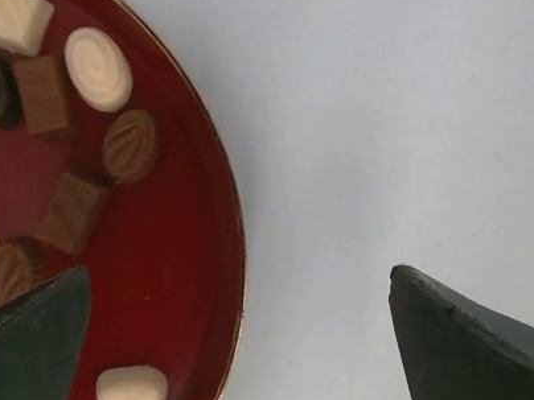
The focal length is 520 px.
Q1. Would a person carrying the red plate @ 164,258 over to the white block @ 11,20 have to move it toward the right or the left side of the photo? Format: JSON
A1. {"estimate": "left"}

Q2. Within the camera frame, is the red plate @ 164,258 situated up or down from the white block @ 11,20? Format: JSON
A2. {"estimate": "down"}

